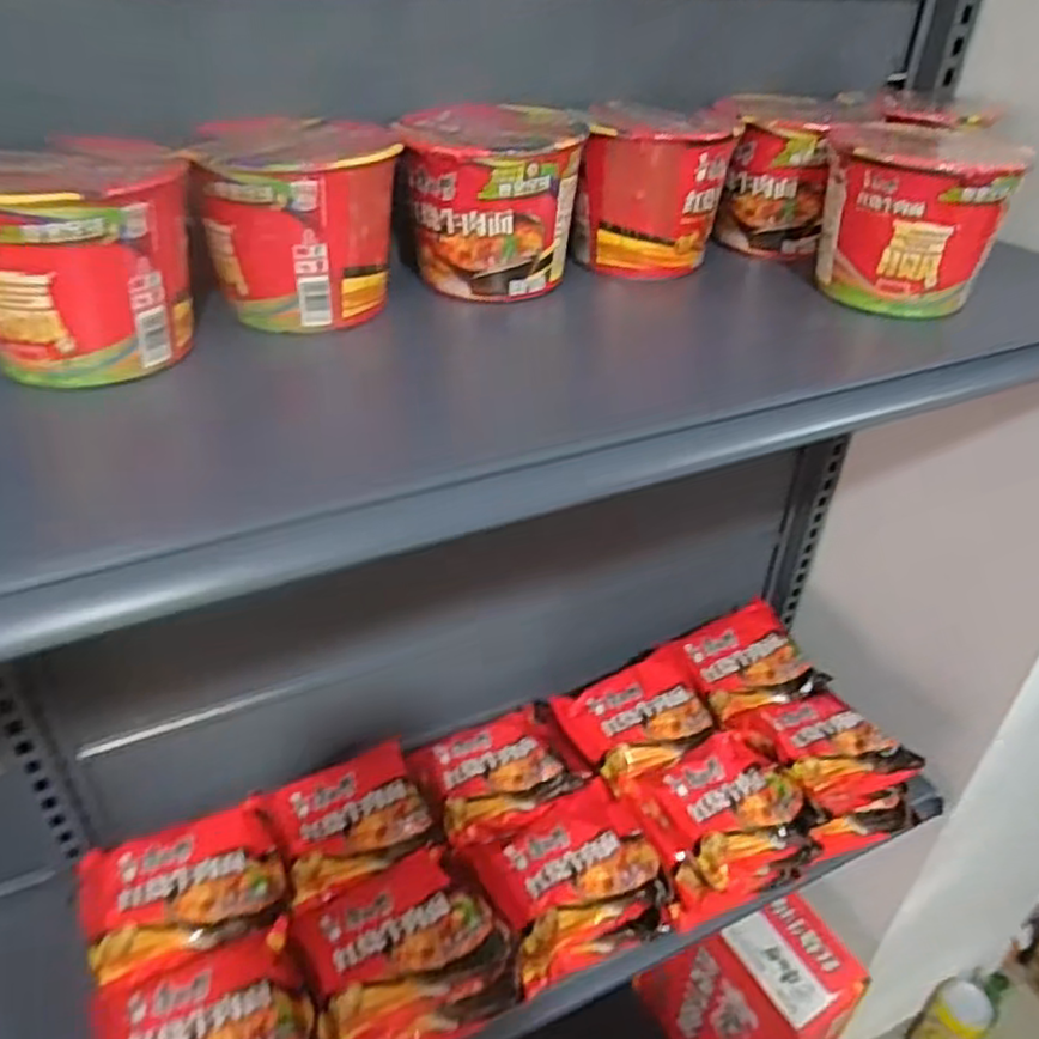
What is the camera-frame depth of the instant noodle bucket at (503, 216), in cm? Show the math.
Edge pixels: (489, 103), (489, 303)
Actual span across the line of sight: about 14.3 cm
Span in the image = 303 - 103 = 200 px
Focal length: about 840 px
Depth = focal length * actual span / span in the image = 840 * 14.3 / 200 = 60.1 cm
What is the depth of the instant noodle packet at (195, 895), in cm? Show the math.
Edge pixels: (81, 928), (282, 862)
Actual span across the line of sight: about 19.5 cm
Span in the image = sqrt((282 - 81)^2 + (928 - 862)^2) = 212 px
Depth = focal length * actual span / span in the image = 840 * 19.5 / 212 = 77.3 cm
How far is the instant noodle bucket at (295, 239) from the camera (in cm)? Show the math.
Edge pixels: (302, 119), (301, 334)
Actual span across the line of sight: about 13.9 cm
Span in the image = sqrt((302 - 301)^2 + (334 - 119)^2) = 215 px
Depth = focal length * actual span / span in the image = 840 * 13.9 / 215 = 54.3 cm
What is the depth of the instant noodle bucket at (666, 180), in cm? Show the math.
Edge pixels: (655, 108), (655, 279)
Actual span across the line of sight: about 13.4 cm
Span in the image = 279 - 108 = 171 px
Depth = focal length * actual span / span in the image = 840 * 13.4 / 171 = 65.8 cm
